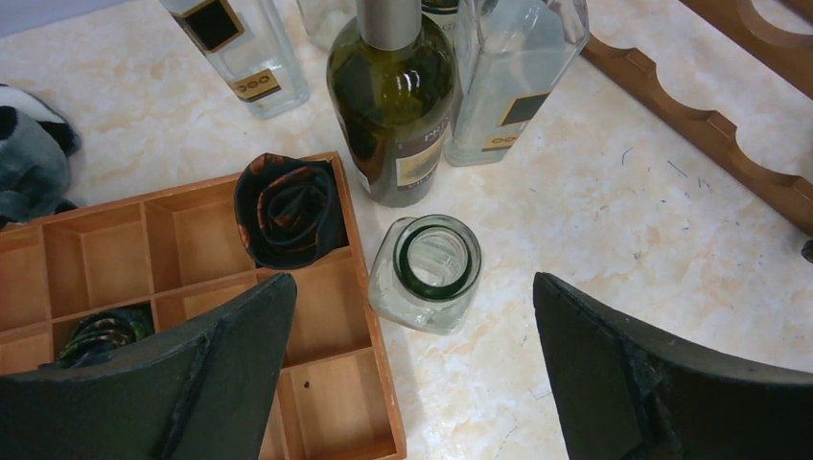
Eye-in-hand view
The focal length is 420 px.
What about the green bottle at pixel (393,106), within 0.05 m of the jaw tips? True or false?
Answer: false
